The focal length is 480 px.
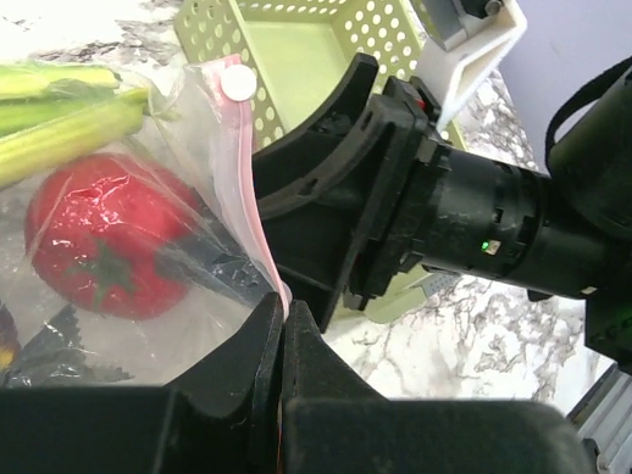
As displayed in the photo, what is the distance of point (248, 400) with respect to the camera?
72 millimetres

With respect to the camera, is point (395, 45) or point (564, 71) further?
point (564, 71)

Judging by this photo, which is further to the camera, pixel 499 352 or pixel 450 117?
pixel 499 352

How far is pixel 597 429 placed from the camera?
2.024 ft

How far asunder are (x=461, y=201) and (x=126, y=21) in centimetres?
30.3

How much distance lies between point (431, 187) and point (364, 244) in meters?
0.04

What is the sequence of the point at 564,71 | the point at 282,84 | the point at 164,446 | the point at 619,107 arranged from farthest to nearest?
the point at 564,71 > the point at 282,84 > the point at 619,107 > the point at 164,446

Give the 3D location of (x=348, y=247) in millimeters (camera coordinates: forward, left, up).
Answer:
(190, -13, -4)

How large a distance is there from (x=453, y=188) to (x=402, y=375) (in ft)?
0.90

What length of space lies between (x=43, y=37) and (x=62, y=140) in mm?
180

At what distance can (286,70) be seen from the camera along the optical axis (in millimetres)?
452

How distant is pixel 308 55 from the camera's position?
477mm

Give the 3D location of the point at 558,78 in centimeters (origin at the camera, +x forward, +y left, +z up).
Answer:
(72.5, -36.2, 23.7)

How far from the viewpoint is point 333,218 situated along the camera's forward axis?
7.56 inches

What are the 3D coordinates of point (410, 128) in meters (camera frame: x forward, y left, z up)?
(0.161, -0.031, 0.036)

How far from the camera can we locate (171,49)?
38.2 cm

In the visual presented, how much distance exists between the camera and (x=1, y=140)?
0.18 metres

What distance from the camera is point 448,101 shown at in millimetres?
182

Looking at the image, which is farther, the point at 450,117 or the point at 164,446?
the point at 450,117

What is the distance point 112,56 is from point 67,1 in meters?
0.05

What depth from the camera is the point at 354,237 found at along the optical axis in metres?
0.18

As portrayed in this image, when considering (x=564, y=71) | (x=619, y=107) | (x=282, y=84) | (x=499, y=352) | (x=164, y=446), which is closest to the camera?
(x=164, y=446)

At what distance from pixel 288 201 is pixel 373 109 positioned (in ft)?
0.15
